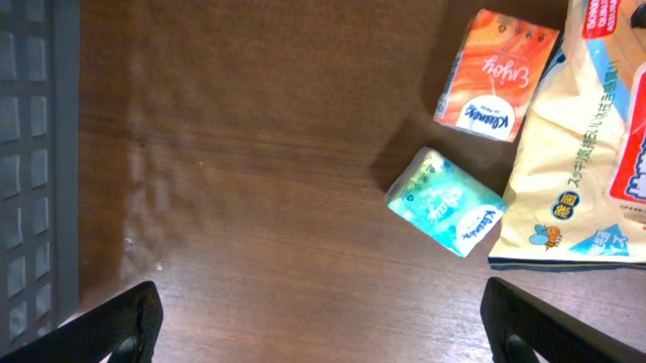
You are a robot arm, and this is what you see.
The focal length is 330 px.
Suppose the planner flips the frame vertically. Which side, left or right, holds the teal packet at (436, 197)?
Right
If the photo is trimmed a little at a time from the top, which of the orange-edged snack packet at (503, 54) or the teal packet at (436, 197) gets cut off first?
The orange-edged snack packet
